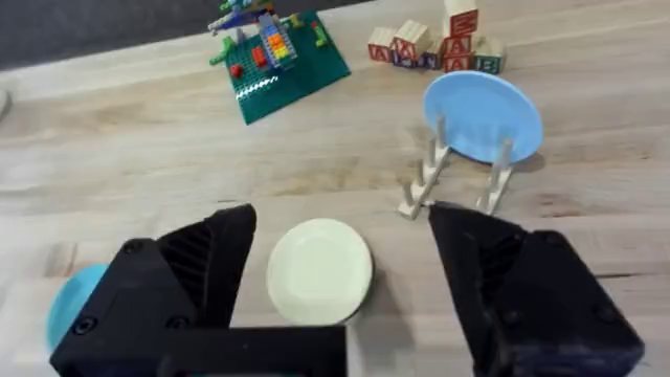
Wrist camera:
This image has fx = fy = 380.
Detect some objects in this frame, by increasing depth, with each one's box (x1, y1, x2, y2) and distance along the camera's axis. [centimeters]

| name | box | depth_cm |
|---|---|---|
| light blue plate | [423, 71, 542, 162] | 35.7 |
| cream plate | [267, 219, 373, 326] | 40.4 |
| colorful lego brick | [392, 20, 432, 60] | 44.1 |
| colorful lego brick | [472, 35, 506, 74] | 44.1 |
| wooden letter block | [473, 56, 502, 74] | 45.0 |
| colorful lego brick | [444, 56, 470, 72] | 46.2 |
| light blue plate | [47, 264, 108, 352] | 47.2 |
| colorful lego brick | [417, 41, 443, 69] | 47.4 |
| colorful lego brick | [367, 27, 396, 63] | 49.2 |
| colorful lego brick | [392, 50, 418, 68] | 49.5 |
| wooden letter block | [368, 45, 392, 63] | 50.6 |
| green lego baseplate | [225, 12, 351, 125] | 54.3 |
| colorful lego brick | [311, 22, 328, 47] | 54.5 |
| colorful lego brick | [251, 46, 267, 68] | 54.6 |
| colorful lego brick | [209, 36, 236, 66] | 60.1 |

